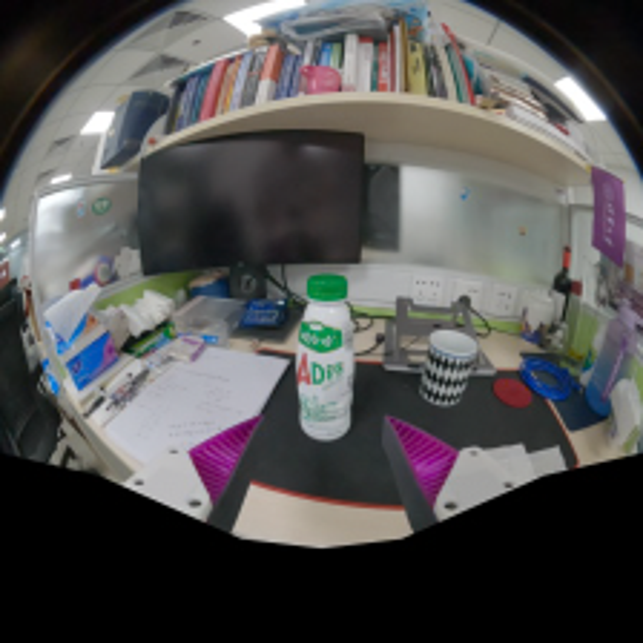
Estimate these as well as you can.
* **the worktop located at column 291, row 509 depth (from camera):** 19.6cm
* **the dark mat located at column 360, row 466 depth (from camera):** 24.9cm
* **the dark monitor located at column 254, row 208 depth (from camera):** 50.2cm
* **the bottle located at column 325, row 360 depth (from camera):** 24.1cm
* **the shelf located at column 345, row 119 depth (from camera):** 37.0cm
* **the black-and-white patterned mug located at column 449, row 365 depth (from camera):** 31.5cm
